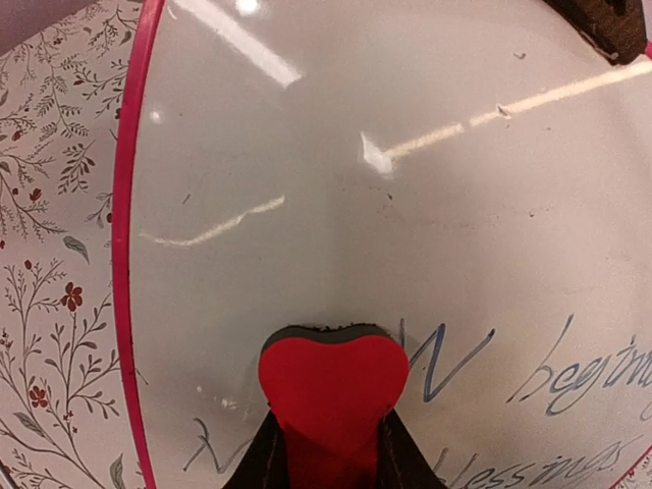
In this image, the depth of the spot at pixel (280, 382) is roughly 8 cm.
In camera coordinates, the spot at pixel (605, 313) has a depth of 10 cm.
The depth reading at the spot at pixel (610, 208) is 9 cm.
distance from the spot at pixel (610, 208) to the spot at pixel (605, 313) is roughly 4 cm
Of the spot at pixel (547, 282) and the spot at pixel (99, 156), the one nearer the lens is the spot at pixel (547, 282).
